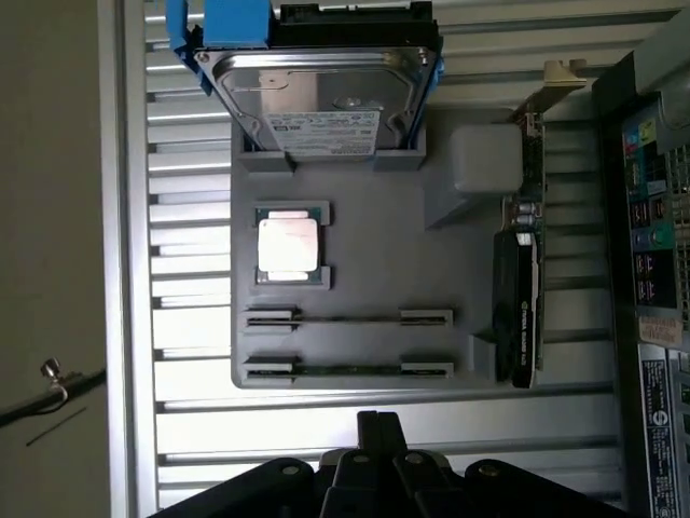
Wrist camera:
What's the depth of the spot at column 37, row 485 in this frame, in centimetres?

roughly 123.4cm

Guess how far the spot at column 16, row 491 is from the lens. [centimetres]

roughly 123.9cm

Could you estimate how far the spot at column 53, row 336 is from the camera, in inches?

roughly 48.5in

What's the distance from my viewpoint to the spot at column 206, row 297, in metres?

roughly 0.325m

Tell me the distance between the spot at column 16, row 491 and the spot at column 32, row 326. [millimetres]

roughly 488mm

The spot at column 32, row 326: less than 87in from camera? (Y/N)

Y

